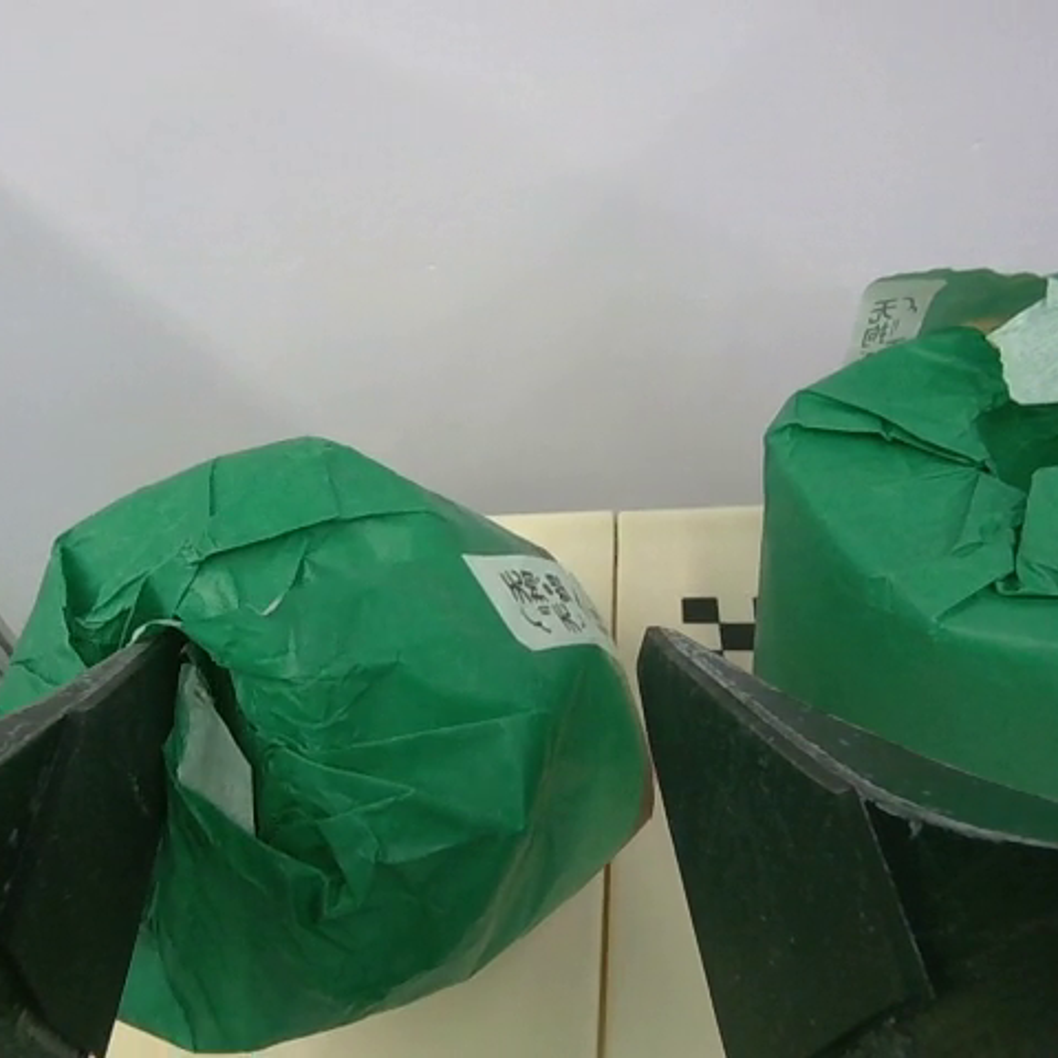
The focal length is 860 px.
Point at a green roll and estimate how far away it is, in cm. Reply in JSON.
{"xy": [948, 545], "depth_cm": 15.8}
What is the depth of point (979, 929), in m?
0.060
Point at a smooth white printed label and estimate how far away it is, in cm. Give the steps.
Pixel: (895, 307)
Edge pixels: (862, 301), (921, 332)
Span in the image = √((921 - 862)² + (332 - 301)²) = 67 px
Real span ≈ 1.6 cm
Depth = focal length × real span / span in the image = 860 × 1.6 / 67 = 20.5 cm
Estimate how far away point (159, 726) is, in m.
0.133
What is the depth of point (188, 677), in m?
0.139
